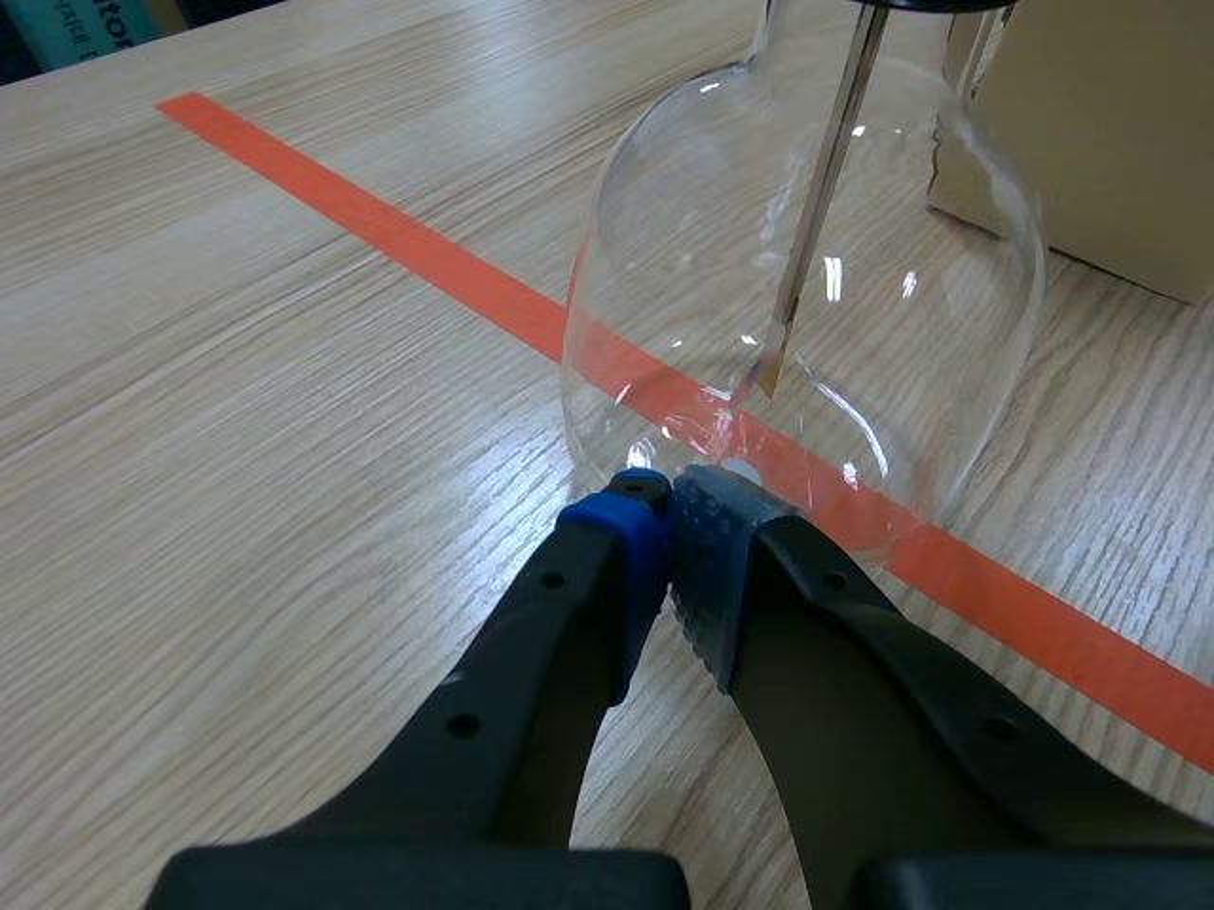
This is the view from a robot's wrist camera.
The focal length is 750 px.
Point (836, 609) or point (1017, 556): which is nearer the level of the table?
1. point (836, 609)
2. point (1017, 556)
2
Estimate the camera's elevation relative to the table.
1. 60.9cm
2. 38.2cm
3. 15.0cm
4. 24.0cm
3
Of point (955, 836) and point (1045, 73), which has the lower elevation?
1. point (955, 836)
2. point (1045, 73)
2
